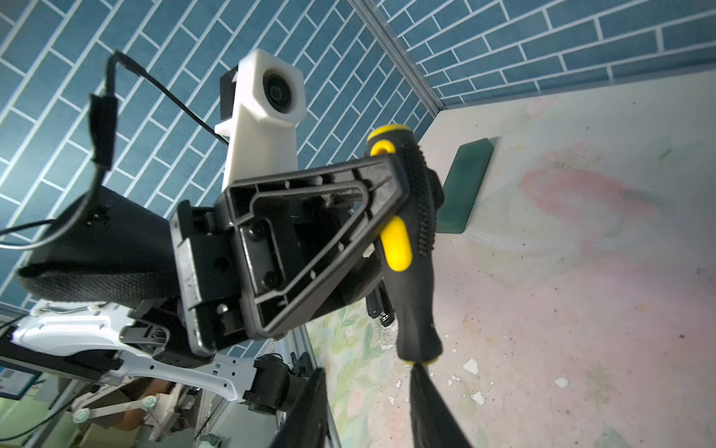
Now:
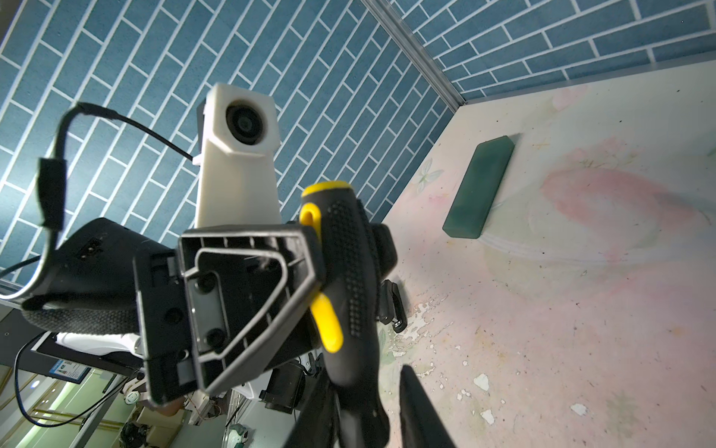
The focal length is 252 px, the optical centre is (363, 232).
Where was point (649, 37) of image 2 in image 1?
[609, 56]
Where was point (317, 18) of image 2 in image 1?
[303, 13]
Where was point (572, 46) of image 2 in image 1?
[544, 60]
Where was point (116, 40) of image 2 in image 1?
[80, 13]
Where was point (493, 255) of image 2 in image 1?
[477, 248]
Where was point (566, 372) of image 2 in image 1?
[549, 350]
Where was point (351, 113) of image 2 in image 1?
[336, 111]
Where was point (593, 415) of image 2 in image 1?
[574, 387]
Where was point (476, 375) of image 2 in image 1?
[465, 360]
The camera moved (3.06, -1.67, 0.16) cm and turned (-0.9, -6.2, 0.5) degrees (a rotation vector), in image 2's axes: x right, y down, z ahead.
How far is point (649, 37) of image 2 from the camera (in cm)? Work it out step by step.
In image 1: (609, 56)
Lens distortion: small, but non-square pixels can throw off triangulation
Depth ≈ 35.1 cm
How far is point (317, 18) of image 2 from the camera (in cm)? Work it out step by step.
In image 1: (303, 13)
Lens distortion: small, but non-square pixels can throw off triangulation
Depth ≈ 59.7 cm
